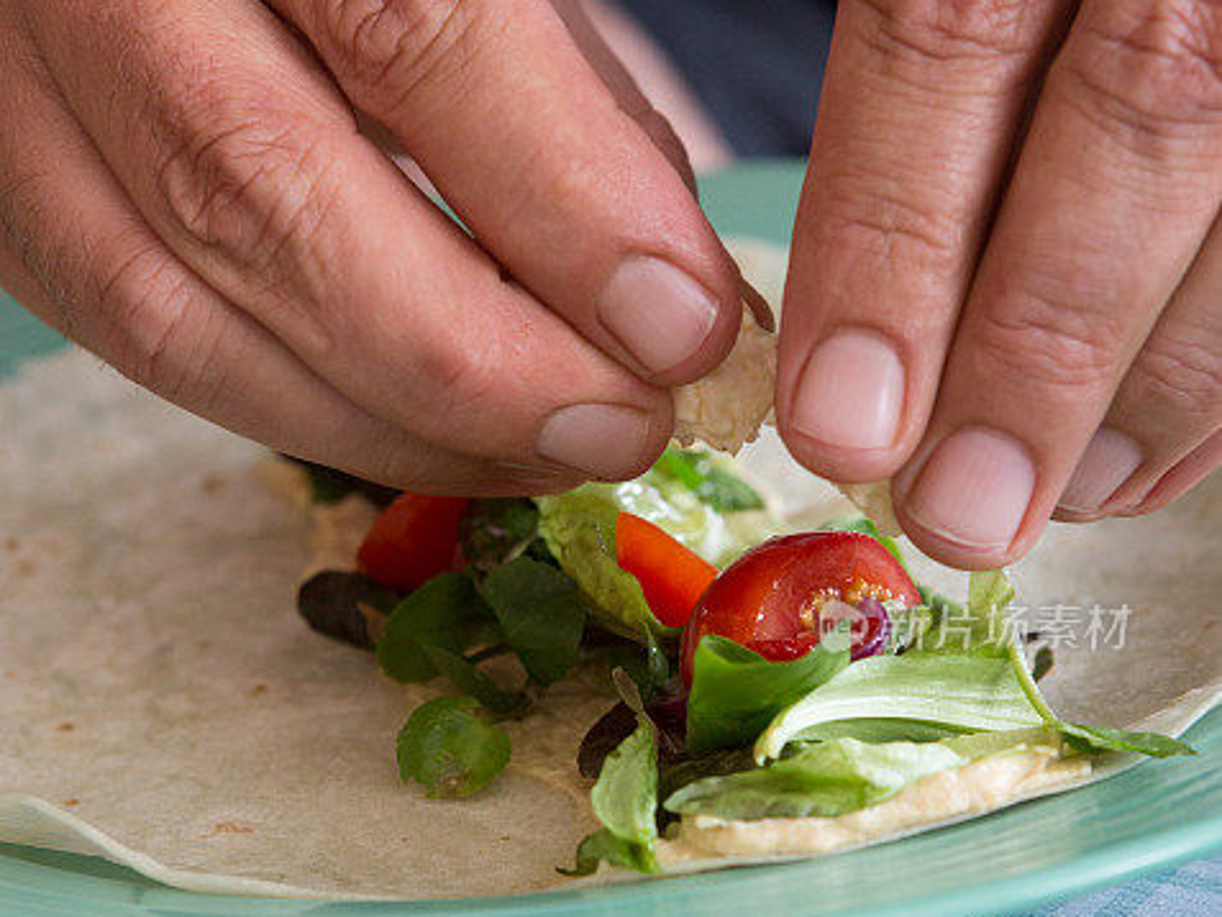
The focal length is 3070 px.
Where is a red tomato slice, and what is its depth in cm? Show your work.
Pixel: (800, 595)
Edge pixels: (687, 621), (903, 572)
Apparent size = √((903 − 687)² + (621 − 572)²) = 221 px
True size ≈ 3.2 cm
Depth = focal length × true size ÷ apparent size = 3070 × 3.2 ÷ 221 = 44.5 cm
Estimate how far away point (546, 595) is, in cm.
47.1
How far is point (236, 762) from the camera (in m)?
0.468
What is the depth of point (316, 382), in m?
0.429
